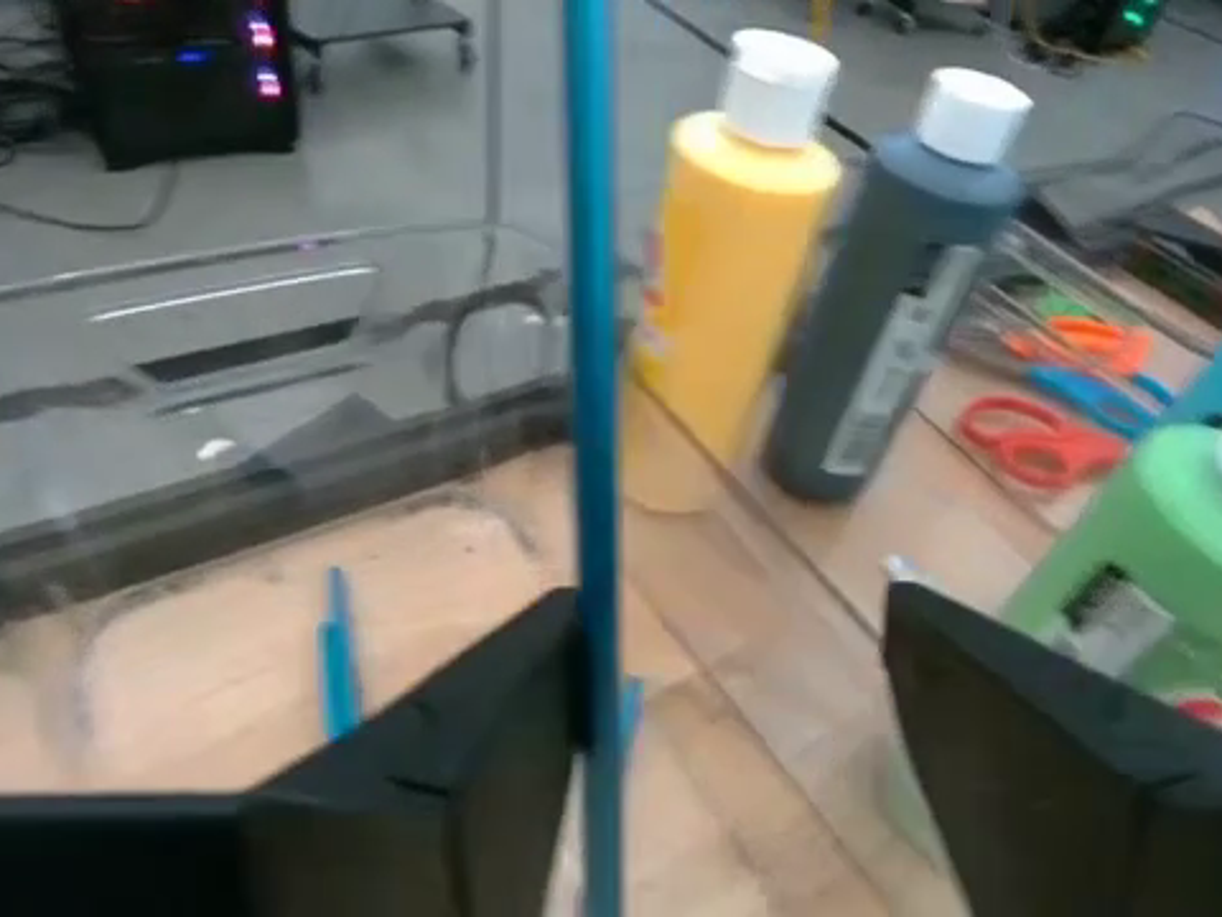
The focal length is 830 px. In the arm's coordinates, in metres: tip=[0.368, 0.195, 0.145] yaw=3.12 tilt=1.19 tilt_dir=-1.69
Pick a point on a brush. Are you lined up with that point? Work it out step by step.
Brush: at (589, 383)
Going straight down, the gripper lands: below the image
Gap right in the image ≈ -0.023 m
Gap up in the image ≈ 0.007 m
Image right, in the arm's axes = (cos(yaw), sin(yaw)) = (cos(3.12), sin(3.12)) = (-1.000, 0.022)
Image up, in the arm's axes = (-sin(yaw), cos(yaw)) = (-0.022, -1.000)
Move = gap right × image right + gap up × image up = -0.023 × (-1.000, 0.022) + 0.007 × (-0.022, -1.000) = (0.023, -0.008) m
Target = tip + move = (0.368, 0.195) + (0.023, -0.008) = (0.391, 0.187) m
Length of the move = √(0.023² + (-0.008)²) = 0.024 m
Lined up (within 0.02 m)? 0.024 ≥ 0.02, so no
